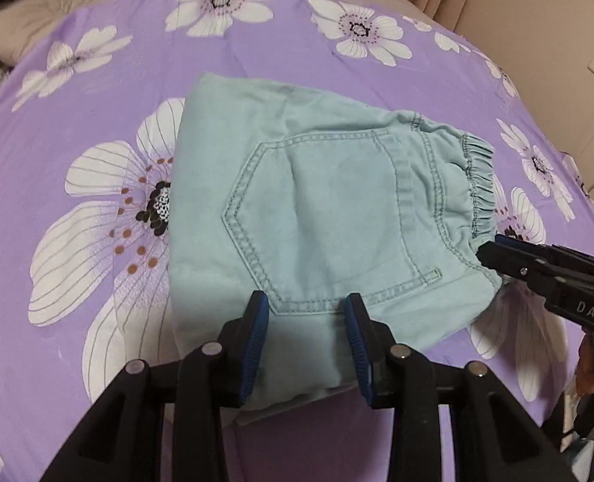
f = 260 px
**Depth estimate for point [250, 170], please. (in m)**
I'd say 0.137 meters.

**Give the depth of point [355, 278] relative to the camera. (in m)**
Looks like 0.126 meters.

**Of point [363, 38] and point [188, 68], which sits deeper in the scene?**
It's point [363, 38].

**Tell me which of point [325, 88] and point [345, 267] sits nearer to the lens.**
Point [345, 267] is closest.

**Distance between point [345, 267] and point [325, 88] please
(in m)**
They're about 0.232 meters apart.

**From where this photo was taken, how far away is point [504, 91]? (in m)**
It's roughly 0.492 meters from the lens.

